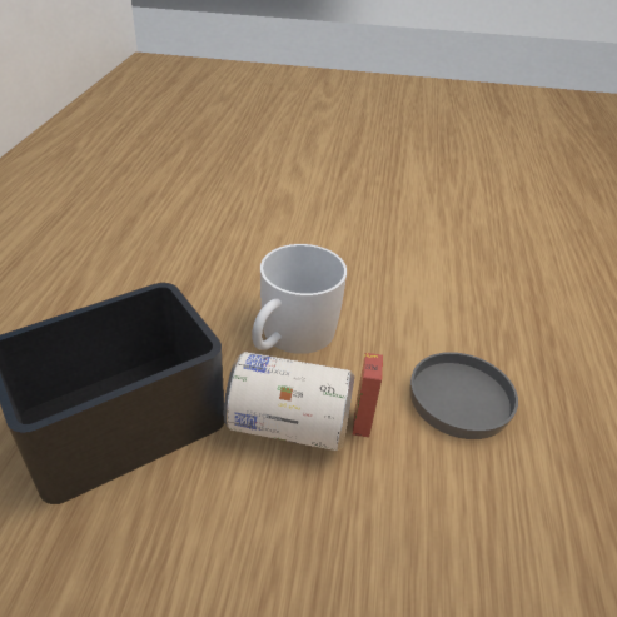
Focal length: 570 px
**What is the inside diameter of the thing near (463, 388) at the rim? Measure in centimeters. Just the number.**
10.0

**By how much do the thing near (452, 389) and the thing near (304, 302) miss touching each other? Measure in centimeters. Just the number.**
9.6

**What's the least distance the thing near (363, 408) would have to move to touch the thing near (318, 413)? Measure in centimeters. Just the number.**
0.6

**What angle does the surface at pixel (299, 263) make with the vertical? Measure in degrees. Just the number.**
1

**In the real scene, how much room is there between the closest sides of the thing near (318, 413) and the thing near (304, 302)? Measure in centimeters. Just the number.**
2.6

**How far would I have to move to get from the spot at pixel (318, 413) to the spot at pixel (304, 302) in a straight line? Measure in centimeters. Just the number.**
13.1

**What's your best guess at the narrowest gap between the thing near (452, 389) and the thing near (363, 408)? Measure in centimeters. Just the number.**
4.3

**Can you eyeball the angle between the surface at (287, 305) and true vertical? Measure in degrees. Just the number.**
1

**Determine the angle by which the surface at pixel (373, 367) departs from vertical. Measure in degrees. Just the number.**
90

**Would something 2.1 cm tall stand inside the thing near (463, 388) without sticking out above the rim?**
No

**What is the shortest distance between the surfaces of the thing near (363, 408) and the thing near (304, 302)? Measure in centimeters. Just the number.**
8.5

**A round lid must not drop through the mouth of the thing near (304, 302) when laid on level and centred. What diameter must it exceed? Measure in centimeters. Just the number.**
8.6

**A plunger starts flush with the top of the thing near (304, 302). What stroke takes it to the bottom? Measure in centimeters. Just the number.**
8.3

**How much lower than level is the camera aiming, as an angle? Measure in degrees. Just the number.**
40

